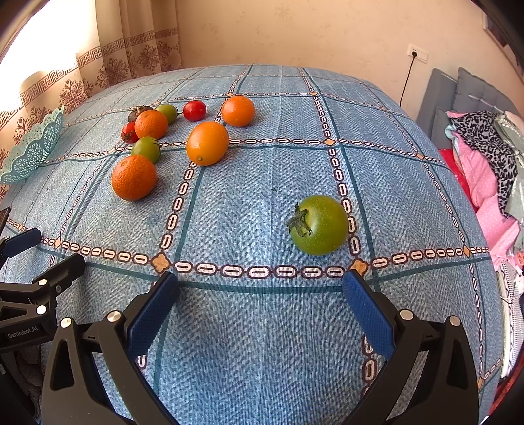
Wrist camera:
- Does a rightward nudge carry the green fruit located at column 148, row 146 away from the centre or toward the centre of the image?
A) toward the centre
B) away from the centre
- A
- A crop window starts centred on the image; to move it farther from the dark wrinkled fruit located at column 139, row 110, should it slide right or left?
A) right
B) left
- A
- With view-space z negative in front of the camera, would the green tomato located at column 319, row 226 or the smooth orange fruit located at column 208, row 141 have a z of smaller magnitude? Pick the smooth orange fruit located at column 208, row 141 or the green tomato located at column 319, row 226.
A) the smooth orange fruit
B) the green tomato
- B
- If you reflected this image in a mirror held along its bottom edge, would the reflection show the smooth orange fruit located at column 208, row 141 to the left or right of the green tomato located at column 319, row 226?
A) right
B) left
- B
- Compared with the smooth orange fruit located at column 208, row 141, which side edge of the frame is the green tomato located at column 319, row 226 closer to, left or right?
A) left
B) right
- B
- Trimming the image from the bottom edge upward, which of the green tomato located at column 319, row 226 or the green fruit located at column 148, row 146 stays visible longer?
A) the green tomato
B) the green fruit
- B
